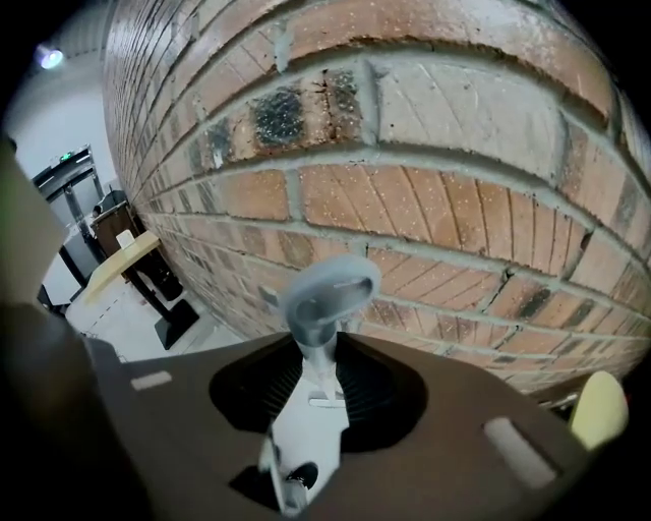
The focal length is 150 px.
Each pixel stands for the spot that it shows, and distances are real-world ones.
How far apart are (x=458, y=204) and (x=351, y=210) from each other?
7.2 cm

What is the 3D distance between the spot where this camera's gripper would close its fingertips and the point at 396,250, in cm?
8.5

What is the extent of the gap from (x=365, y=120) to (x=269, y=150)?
0.257 ft

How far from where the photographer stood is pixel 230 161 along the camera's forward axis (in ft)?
0.418

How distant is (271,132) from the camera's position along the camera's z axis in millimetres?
96

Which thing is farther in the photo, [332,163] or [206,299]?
[206,299]

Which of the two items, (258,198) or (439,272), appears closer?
(439,272)

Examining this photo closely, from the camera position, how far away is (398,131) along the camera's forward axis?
2.66 inches

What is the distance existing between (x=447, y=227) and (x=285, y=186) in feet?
0.414

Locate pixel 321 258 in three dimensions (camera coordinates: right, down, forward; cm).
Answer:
(-0.3, 0.0, 15.1)

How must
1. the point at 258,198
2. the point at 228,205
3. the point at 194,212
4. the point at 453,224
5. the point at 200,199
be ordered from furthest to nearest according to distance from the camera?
1. the point at 194,212
2. the point at 200,199
3. the point at 228,205
4. the point at 258,198
5. the point at 453,224

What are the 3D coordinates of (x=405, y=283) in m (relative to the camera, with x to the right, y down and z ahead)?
(0.070, 0.022, 0.125)

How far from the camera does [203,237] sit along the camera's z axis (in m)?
0.264

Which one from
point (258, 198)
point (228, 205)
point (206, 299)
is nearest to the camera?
point (258, 198)

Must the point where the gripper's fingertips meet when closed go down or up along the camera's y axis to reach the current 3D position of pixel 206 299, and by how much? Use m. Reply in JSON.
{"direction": "down", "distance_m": 0.185}

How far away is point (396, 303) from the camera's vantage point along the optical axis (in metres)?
0.143

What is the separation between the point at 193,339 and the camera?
1.046 m

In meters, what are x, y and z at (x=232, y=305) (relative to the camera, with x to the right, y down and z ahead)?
(-0.317, 0.162, 0.468)

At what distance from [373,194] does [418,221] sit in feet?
0.115

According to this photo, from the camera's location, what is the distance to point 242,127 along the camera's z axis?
3.96 inches

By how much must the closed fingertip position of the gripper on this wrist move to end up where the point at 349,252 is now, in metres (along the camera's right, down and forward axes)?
(0.028, -0.058, 0.026)

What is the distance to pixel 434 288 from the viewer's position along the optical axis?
4.48 inches

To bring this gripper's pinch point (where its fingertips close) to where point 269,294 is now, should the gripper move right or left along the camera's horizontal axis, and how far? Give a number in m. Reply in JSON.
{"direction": "left", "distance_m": 0.093}

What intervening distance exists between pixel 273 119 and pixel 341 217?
0.093 metres

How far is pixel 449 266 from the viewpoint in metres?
0.098

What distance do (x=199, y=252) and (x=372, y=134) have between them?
43.6 cm

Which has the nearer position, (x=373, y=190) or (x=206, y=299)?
(x=373, y=190)
